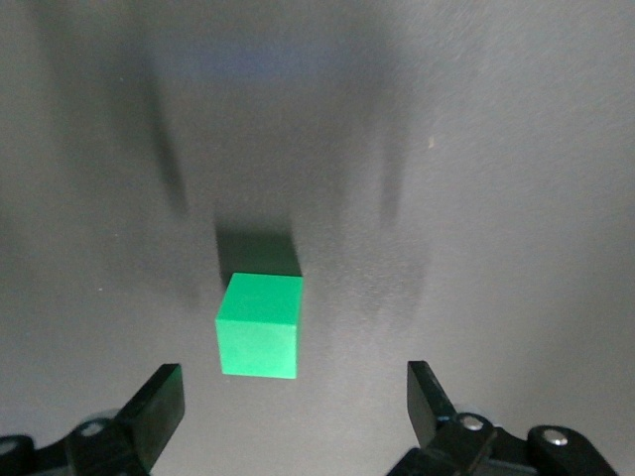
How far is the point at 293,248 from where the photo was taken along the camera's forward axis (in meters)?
0.183

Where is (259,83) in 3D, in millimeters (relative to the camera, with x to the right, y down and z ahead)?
(-23, -59, 144)

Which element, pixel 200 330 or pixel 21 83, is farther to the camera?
pixel 200 330

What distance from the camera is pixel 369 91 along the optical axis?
14.4 centimetres

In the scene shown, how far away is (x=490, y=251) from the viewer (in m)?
0.178

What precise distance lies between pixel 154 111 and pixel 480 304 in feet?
0.574

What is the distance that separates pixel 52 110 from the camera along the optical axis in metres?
0.152

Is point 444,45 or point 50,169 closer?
point 444,45

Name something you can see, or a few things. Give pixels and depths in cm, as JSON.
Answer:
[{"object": "green cube", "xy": [259, 325], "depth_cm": 16.7}]

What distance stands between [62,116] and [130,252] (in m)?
0.066

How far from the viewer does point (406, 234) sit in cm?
17.5

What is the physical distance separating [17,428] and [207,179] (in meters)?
0.251

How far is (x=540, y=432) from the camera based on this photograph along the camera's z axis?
10.0cm

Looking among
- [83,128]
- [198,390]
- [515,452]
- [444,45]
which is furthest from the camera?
[198,390]

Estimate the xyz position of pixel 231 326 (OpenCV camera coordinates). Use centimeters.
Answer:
(-3.9, 3.7, 16.8)

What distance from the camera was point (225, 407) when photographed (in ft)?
0.811

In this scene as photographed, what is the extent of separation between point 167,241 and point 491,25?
16.0 centimetres

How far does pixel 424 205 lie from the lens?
0.549 feet
